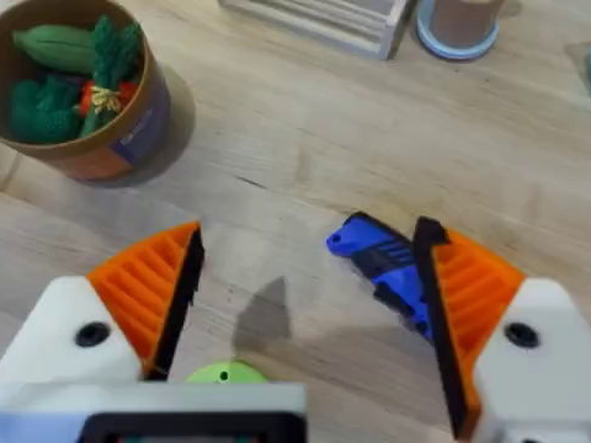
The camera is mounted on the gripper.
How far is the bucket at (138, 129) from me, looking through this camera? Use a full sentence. From the viewpoint of this photo, the bucket at (138, 129) is 0.351 metres away.
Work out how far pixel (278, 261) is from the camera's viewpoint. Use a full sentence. From where the picture was taken, pixel (278, 261) is about 0.389 metres away.
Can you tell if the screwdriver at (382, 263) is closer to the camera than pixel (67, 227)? Yes
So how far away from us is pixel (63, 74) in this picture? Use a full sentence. The picture puts pixel (63, 74) at a depth of 0.372 metres.
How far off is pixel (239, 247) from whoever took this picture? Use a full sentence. The camera depth at pixel (239, 247) is 0.393 metres.
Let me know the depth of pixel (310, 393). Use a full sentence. The estimated depth of pixel (310, 393) from the camera is 0.359 metres.
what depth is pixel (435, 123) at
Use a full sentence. From where the picture was taken, pixel (435, 123) is about 0.421 metres away.
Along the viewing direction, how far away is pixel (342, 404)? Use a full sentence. The distance from the camera to pixel (342, 404) is 0.357 metres.
